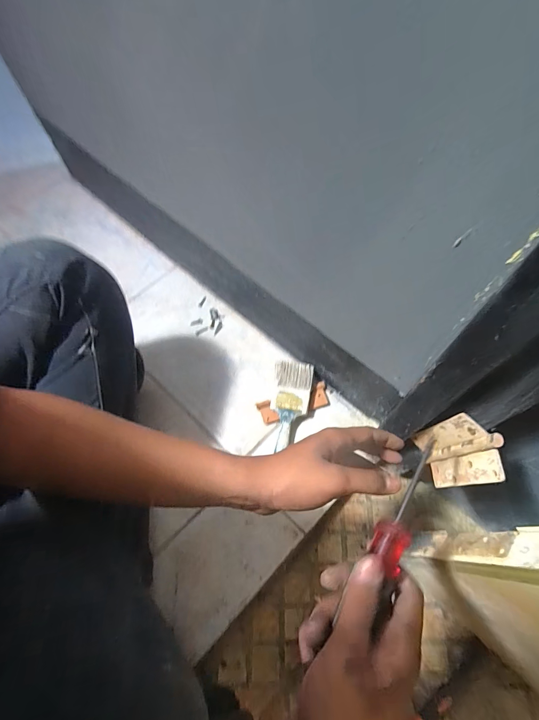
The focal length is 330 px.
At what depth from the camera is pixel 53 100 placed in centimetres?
65.8

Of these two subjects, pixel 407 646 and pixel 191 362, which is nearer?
pixel 407 646

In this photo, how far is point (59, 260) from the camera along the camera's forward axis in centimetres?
41.0

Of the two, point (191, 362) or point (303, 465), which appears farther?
point (191, 362)

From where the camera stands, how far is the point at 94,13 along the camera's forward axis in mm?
445

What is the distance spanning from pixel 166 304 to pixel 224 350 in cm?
16.1

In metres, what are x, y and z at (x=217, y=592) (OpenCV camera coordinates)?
(-0.071, 0.324, 0.438)

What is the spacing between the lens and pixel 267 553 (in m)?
0.462

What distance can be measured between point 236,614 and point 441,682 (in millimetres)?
287

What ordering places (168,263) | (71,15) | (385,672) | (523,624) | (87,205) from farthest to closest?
(87,205), (168,263), (71,15), (523,624), (385,672)

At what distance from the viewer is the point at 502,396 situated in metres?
0.249

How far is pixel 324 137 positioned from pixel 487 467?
1.307 feet

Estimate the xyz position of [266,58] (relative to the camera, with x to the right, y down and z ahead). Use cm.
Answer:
(-0.1, -25.6, 31.5)

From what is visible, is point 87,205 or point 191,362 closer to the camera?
point 191,362

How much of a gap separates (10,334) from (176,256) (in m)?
0.404

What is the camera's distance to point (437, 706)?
0.373 meters

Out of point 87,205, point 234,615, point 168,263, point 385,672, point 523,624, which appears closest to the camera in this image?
point 385,672

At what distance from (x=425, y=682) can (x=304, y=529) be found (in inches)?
9.84

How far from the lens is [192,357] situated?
0.630 meters

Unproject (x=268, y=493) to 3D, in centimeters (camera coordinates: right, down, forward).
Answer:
(0.0, 11.9, 28.2)

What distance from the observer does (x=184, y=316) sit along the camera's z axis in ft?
2.203

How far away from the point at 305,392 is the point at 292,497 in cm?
28.8

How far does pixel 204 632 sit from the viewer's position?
0.416 meters
